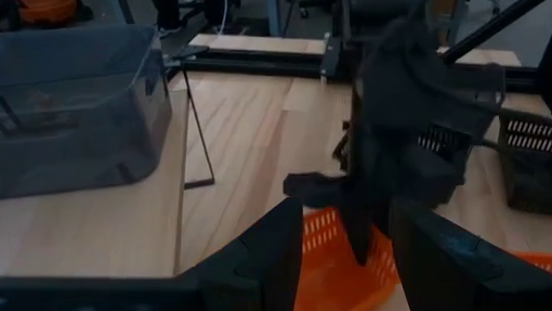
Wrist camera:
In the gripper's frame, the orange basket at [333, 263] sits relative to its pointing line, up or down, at 19.3 cm down.
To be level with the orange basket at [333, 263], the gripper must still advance 22.8 cm.
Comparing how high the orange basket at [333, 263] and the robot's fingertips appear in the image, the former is lower.
